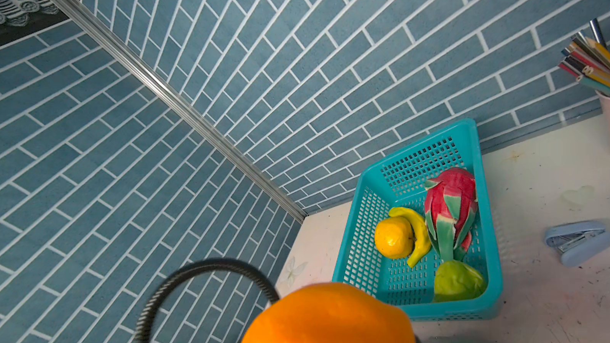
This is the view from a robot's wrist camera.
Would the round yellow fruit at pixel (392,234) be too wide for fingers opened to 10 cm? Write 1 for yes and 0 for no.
0
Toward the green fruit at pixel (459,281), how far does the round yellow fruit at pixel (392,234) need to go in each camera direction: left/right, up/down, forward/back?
Right: 5.1 cm, then down: 4.0 cm, then back: 13.6 cm.
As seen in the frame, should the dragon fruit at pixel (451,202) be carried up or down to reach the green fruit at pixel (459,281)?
Down.
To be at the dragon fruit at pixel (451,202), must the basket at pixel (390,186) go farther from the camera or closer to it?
Closer.
